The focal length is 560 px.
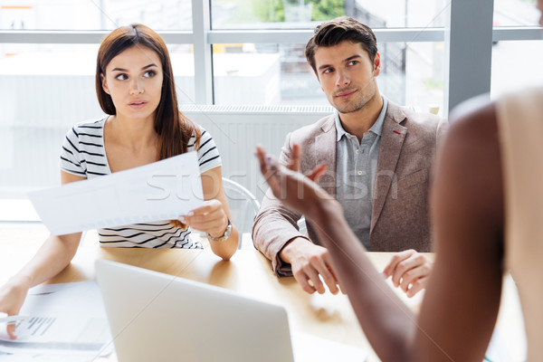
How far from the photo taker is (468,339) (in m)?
0.47

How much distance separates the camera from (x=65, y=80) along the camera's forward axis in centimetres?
293

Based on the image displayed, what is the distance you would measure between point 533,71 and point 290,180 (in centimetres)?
245

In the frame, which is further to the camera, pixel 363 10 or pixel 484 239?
pixel 363 10

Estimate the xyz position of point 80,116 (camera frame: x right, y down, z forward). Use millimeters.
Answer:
(-1020, -345, 2973)

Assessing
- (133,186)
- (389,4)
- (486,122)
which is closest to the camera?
(486,122)

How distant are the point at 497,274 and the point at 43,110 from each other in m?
2.97

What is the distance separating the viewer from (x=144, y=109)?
161cm

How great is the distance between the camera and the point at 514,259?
391mm

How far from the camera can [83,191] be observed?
122 centimetres

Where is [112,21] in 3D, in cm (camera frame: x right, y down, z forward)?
(-82, -83, 289)

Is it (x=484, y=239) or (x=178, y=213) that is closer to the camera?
(x=484, y=239)

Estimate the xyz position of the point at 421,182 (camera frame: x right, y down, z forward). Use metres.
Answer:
(0.43, 0.00, 1.60)

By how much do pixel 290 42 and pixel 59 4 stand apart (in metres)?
1.24

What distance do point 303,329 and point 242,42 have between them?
2.01 m

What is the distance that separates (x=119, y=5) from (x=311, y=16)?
99 cm

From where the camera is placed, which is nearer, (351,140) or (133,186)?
(133,186)

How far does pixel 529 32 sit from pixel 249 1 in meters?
1.34

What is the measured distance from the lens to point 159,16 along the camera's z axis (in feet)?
9.35

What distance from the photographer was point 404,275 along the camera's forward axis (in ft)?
3.80

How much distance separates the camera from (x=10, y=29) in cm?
296

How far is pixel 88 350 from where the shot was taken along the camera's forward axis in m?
1.00

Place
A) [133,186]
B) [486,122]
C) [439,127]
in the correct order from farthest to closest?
[439,127]
[133,186]
[486,122]
